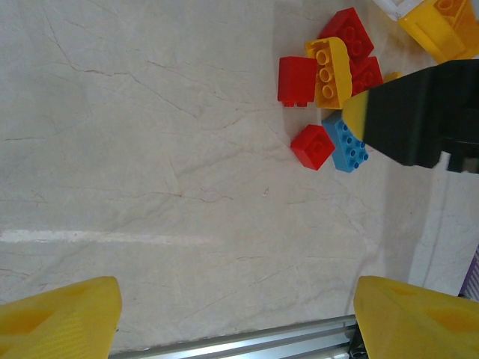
The real-world distance between the yellow lego at (330, 51) and the blue lego at (349, 153) is approximately 10.7 cm.
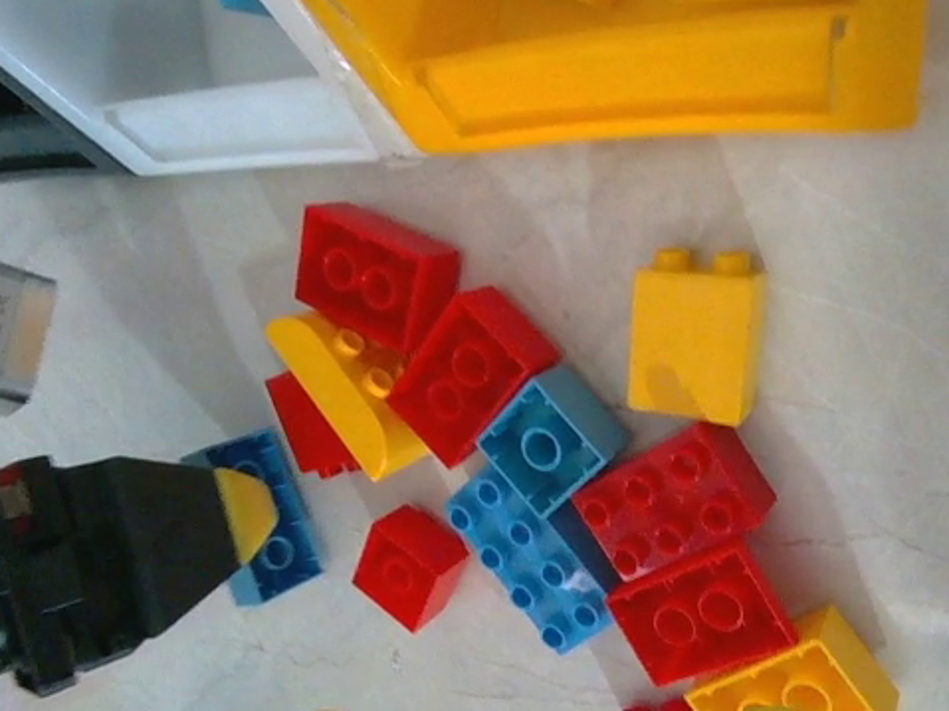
The real-world distance between the yellow brick at (696, 319) and the yellow lego at (345, 373) is approximately 11.2 cm.
